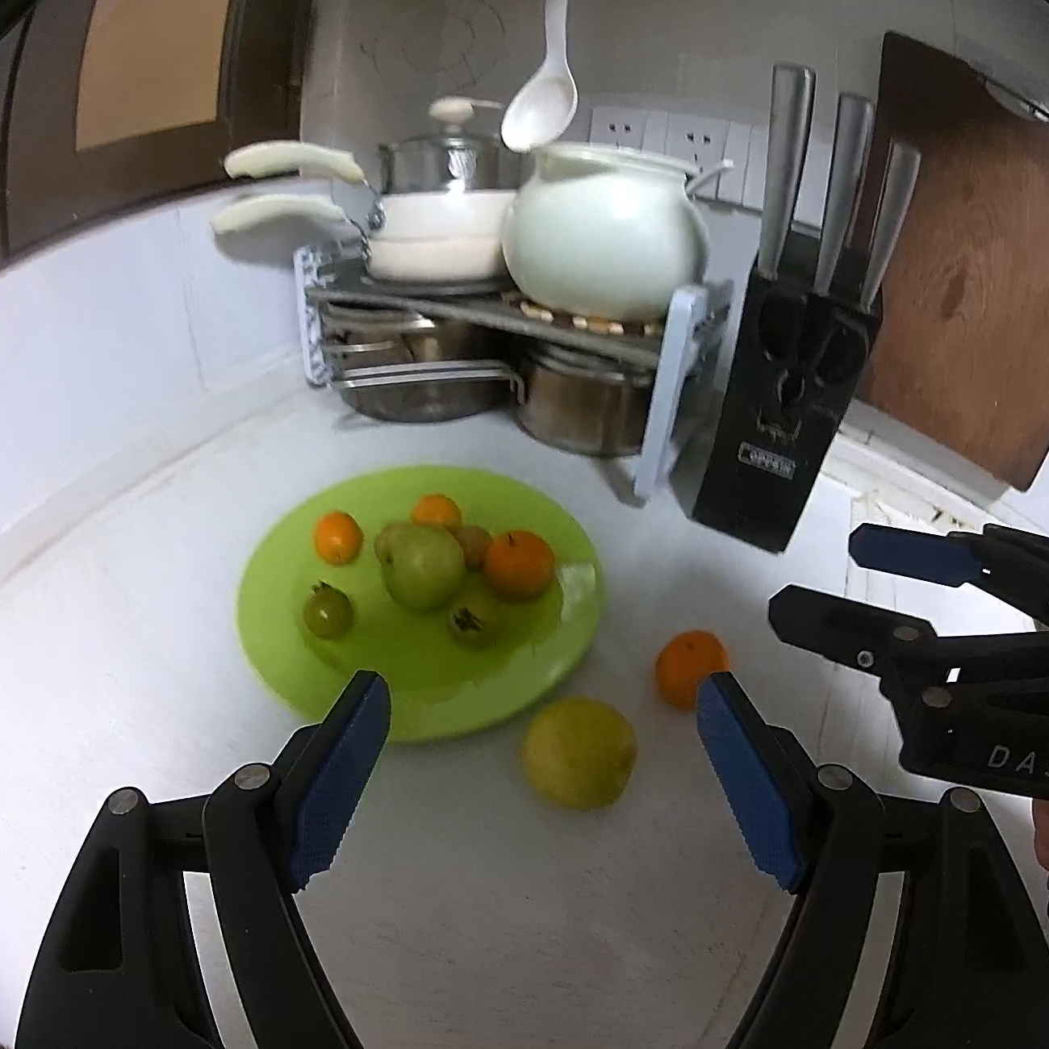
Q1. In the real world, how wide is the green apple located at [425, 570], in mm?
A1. 46

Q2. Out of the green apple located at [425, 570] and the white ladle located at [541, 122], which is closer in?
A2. green apple

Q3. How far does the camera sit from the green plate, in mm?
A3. 236

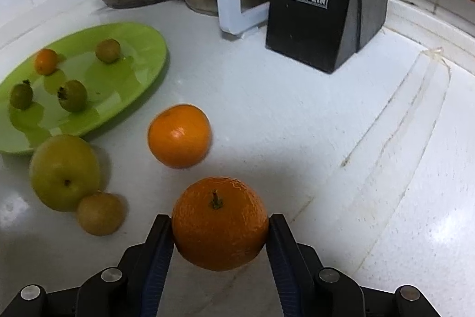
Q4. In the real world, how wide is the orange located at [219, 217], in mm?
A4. 38

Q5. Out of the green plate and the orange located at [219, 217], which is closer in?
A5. orange

